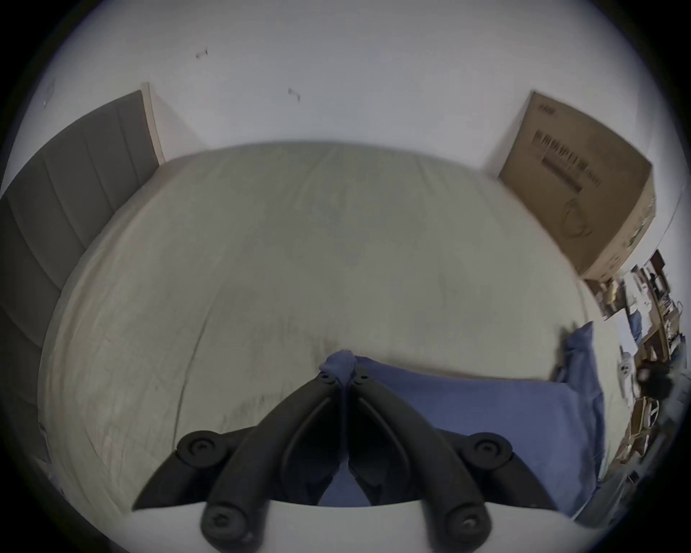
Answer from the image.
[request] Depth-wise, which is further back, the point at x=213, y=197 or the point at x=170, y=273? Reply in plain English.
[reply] The point at x=213, y=197 lies farther out.
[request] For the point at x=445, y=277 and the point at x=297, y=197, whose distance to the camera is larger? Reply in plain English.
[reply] The point at x=297, y=197, it's more distant.
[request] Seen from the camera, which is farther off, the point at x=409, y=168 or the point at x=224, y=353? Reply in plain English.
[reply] The point at x=409, y=168 is more distant.
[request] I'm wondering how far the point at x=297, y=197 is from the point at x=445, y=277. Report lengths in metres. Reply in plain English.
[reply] Roughly 0.292 m in a straight line.
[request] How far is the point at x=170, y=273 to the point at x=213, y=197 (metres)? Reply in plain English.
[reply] Around 0.202 m.
